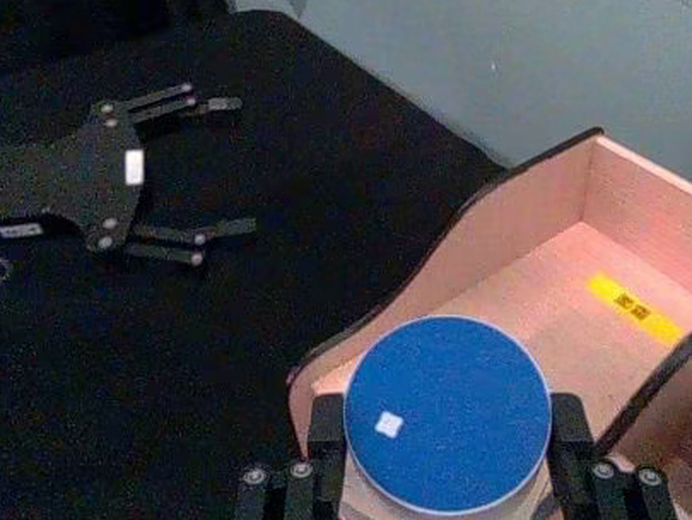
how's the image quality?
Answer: Grainy and a bit soft.
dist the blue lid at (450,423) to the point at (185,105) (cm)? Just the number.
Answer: 26.7
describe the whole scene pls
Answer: Two black gripper fingers at the bottom edge are on either side of a round object with a blue top and a small white mark. Behind it is a pale wooden open-topped holder with dark edges and a yellow label inside. A second black gripper is at the left over a black surface, with a pale grey-blue wall at the top right.
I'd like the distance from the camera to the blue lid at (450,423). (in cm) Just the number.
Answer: 15.1
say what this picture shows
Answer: A gripper holds a round blue-topped object over a light wooden tray or organizer, with another robot gripper lying over a black surface at left.
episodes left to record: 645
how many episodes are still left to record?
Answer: There are 645 episodes left to record.
